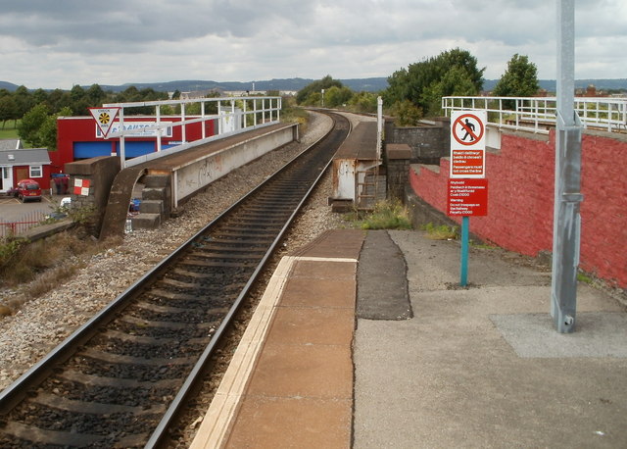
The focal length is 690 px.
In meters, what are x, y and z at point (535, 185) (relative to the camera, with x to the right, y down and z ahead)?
(3.16, -0.55, 9.85)

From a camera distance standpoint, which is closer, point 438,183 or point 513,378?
point 513,378

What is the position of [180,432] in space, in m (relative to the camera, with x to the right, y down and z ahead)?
(-1.03, 1.62, 5.38)

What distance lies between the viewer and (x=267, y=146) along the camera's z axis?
28188 mm

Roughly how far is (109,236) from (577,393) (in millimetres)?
9485

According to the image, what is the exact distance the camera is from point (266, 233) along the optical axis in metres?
13.3

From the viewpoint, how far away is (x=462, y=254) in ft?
27.6

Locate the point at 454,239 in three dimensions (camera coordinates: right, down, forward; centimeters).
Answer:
(245, 26, 1203)

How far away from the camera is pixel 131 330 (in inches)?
312

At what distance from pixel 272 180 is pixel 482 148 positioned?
41.8 feet

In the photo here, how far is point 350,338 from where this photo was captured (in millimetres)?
6805

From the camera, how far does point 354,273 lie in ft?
30.8

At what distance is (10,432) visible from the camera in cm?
550

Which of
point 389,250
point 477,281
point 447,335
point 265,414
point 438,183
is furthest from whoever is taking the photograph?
point 438,183

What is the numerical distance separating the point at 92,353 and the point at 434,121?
24706mm

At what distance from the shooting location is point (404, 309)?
25.2ft

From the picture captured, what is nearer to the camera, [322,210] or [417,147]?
[322,210]

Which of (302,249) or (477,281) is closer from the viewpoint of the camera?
(477,281)

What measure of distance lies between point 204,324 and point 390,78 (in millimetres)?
43343

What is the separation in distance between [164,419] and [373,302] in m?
3.28

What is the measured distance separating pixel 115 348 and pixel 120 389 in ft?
3.58

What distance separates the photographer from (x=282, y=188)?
19375mm

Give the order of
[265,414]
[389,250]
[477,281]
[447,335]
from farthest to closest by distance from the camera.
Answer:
[389,250], [477,281], [447,335], [265,414]
